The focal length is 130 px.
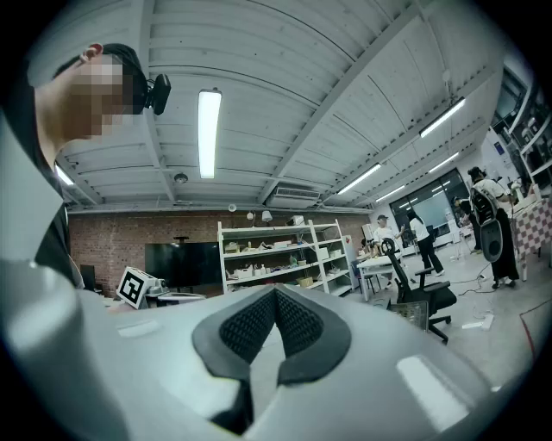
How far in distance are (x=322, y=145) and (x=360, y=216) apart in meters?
4.468

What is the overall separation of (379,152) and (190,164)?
3.653 meters

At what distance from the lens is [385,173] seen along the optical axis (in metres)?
3.015

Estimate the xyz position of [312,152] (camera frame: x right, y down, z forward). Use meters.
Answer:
(0.616, -1.206, 2.081)

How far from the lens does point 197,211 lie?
2479 millimetres

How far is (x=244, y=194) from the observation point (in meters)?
2.998

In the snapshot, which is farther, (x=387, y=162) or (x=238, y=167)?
(x=387, y=162)

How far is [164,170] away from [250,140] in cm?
136.2

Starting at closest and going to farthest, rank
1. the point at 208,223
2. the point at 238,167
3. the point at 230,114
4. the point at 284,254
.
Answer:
1. the point at 230,114
2. the point at 238,167
3. the point at 208,223
4. the point at 284,254

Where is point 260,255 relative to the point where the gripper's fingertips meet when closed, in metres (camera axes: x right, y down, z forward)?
(-0.365, 0.690, 2.573)

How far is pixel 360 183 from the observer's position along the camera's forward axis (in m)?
3.396

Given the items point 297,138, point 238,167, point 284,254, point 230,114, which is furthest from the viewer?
point 284,254

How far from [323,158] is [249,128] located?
1.461 meters

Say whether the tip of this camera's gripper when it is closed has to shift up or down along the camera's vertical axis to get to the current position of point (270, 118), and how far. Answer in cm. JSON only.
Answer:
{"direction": "up", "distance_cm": 134.7}

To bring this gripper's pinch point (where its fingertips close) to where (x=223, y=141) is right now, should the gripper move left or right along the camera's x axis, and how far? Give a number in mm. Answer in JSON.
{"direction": "left", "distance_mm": 744}

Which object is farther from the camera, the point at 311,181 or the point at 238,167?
the point at 311,181

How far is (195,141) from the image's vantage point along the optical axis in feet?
4.676

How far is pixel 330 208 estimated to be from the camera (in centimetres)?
382.6

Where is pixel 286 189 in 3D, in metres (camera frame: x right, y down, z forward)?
(0.196, -0.671, 2.708)

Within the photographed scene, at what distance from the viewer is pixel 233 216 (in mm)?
2812

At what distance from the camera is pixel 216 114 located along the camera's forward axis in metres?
0.899

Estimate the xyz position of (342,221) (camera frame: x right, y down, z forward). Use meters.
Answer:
(2.389, 0.049, 4.452)

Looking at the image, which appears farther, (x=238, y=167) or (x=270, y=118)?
(x=238, y=167)

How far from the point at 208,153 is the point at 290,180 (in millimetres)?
1639

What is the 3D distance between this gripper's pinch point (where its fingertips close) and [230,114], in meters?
1.811

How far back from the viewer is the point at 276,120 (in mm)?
1424

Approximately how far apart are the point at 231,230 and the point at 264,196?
46.96 inches
